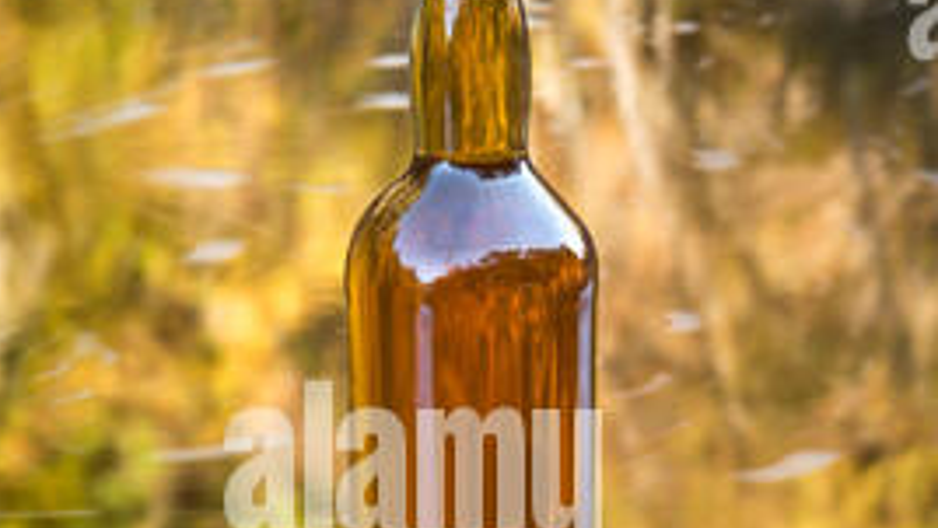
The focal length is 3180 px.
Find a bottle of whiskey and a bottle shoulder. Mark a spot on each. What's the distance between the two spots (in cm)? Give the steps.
Bottle of whiskey: pixel (446, 379), depth ≈ 97.3 cm
Bottle shoulder: pixel (467, 218), depth ≈ 96.8 cm
Offset in the image plane ≈ 4.9 cm
Depth offset = 97.3 - 96.8 = 0.5 cm
Total distance = √(offset in the image plane² + depth offset²) = √(4.9² + 0.5²) = 4.9 cm
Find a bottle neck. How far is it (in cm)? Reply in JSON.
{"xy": [470, 15], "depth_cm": 96.3}
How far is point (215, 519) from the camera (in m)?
1.265
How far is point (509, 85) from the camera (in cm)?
97.2
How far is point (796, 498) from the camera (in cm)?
128.2
